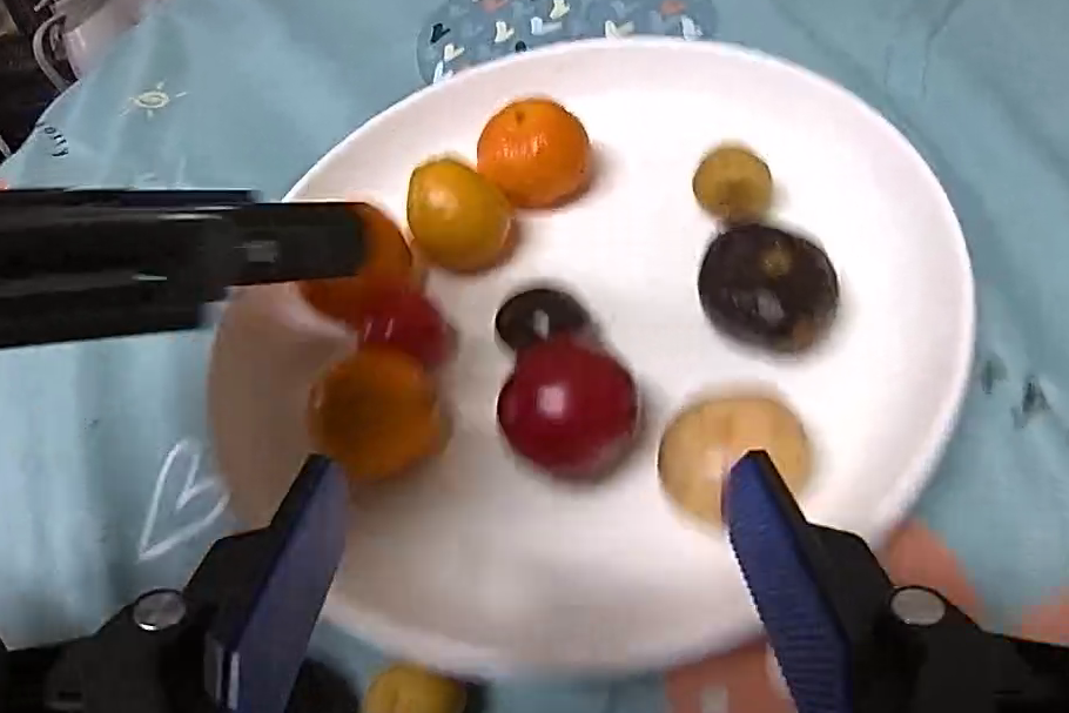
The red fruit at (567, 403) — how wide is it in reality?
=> Best guess: 3.8 centimetres.
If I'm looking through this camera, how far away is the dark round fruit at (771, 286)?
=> The dark round fruit at (771, 286) sits about 21.0 centimetres away.
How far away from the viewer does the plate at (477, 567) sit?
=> 19.7 centimetres.
